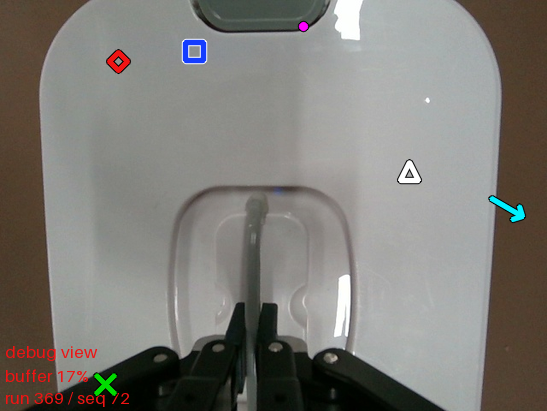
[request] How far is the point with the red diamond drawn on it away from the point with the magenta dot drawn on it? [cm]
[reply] About 9.1 cm.
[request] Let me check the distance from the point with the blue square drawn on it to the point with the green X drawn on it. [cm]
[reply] About 14.2 cm.
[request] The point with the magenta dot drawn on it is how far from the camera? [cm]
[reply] About 15.6 cm.
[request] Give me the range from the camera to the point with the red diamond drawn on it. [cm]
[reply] About 16.0 cm.
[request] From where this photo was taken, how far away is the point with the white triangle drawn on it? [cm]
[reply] About 16.5 cm.
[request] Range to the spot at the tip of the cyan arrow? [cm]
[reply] About 31.1 cm.
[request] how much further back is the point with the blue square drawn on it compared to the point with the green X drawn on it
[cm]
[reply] About 6.1 cm.
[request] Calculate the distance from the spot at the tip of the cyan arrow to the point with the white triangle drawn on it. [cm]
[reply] About 22.3 cm.
